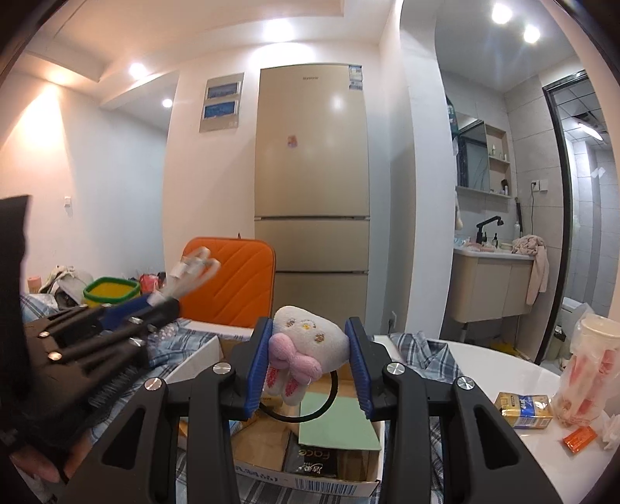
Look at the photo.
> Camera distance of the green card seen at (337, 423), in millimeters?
Roughly 180 mm
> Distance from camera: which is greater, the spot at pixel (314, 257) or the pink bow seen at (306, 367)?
The spot at pixel (314, 257)
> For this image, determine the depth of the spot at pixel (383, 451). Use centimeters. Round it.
Roughly 14 cm
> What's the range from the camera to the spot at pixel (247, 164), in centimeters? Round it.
Roughly 149 cm
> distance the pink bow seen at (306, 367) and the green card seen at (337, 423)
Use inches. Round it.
Roughly 5 in
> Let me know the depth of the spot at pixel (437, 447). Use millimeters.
Roughly 155 mm
